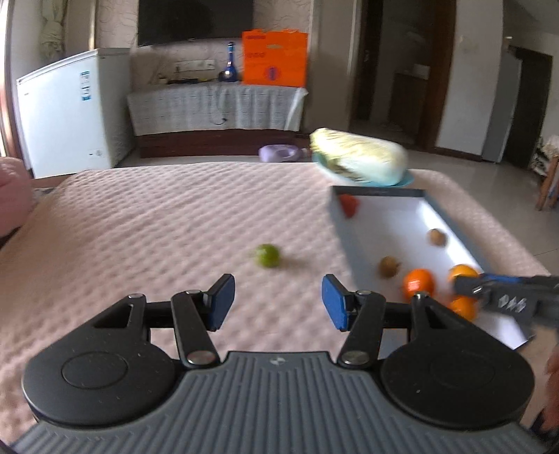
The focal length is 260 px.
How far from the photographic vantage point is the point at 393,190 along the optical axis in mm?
388

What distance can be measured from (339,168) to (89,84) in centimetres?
162.3

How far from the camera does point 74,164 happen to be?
141.7 cm

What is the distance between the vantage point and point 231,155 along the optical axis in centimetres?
175.6

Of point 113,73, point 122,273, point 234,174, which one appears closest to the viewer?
point 122,273

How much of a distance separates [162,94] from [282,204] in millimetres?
1552

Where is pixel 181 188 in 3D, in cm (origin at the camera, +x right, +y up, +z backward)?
(-17.2, 5.5, -43.5)

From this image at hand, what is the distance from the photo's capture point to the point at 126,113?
162.7 centimetres

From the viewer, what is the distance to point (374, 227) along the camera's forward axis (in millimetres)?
363

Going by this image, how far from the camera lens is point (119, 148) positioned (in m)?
1.593

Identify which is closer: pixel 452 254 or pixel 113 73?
pixel 452 254

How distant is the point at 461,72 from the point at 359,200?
2.641 metres

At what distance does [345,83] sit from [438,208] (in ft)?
6.304

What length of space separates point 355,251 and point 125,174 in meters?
0.471

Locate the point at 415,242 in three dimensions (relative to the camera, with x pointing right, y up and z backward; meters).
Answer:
(0.197, -0.034, -0.338)

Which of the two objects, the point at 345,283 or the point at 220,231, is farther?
the point at 220,231

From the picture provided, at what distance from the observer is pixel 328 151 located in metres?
0.505

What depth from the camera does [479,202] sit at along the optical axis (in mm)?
1597

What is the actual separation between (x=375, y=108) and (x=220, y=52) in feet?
7.518

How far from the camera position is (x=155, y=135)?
1.640 meters

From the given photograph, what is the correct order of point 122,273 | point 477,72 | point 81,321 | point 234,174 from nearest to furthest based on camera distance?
1. point 81,321
2. point 122,273
3. point 234,174
4. point 477,72

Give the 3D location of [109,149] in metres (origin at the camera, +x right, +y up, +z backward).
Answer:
(-1.148, 0.468, -1.451)

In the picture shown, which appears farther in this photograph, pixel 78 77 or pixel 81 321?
pixel 78 77
